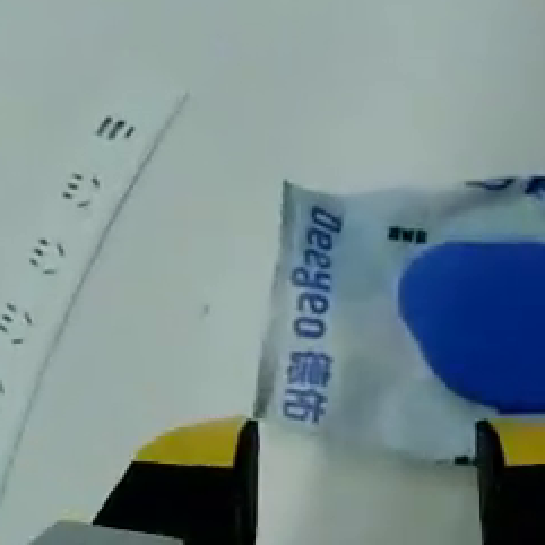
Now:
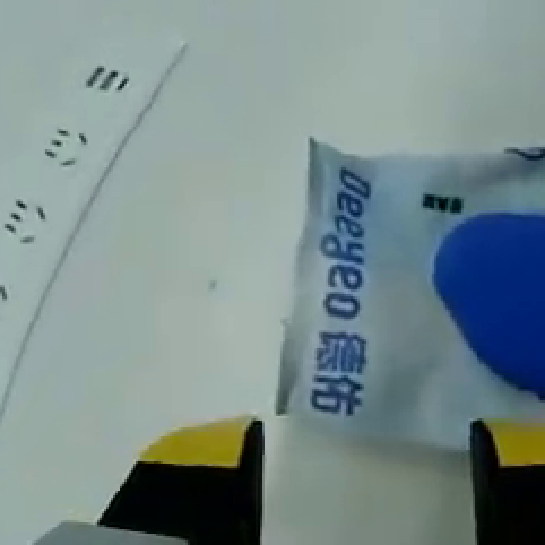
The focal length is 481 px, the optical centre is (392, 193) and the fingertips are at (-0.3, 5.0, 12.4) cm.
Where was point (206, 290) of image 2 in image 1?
[201, 314]
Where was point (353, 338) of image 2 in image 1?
[320, 356]
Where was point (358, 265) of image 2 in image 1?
[325, 293]
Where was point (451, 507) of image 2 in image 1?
[418, 513]
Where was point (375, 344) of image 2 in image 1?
[339, 361]
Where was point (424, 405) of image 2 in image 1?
[384, 417]
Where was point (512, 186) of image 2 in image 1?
[475, 216]
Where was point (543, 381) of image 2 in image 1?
[503, 395]
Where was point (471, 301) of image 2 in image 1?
[432, 324]
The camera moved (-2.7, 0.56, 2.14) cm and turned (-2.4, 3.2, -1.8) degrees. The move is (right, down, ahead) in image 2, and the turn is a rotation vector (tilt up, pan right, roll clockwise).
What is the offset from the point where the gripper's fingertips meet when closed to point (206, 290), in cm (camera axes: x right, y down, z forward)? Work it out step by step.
Match in image 1: (201, 314)
Lens distortion: too large to triangulate
Estimated depth ≈ 19.4 cm
Right of the camera ≈ -8.0 cm
Down from the camera ≈ 4.2 cm
Offset = (right, down, depth) - fingertips = (-8.0, 4.2, 19.4) - (-0.3, 5.0, 12.4) = (-7.7, -0.8, 7.0) cm
Between the fingers? no
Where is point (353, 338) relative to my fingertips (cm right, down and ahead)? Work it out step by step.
Match in image 1: (320, 356)
Lens distortion: small
With the camera's turn undone = (320, 356) rotated by (2.4, -3.2, 1.8) degrees = (289, 333)
Parallax in x = 289 - 353 = -64 px
Pixels from centre = 289 - 392 = -103 px
Depth = (focal length × move right - pixels from centre × move ahead) / parallax = (481 × (-2.7) - (-103) × 2.14) / (-64) = (-1298.7 - (-220.42)) / (-64) = -1078.28 / (-64) = 16.8 cm
Right of the camera ≈ -1.4 cm
Down from the camera ≈ 5.3 cm
Offset = (right, down, depth) - fingertips = (-1.4, 5.3, 16.8) - (-0.3, 5.0, 12.4) = (-1.1, 0.3, 4.4) cm
Between the fingers? no
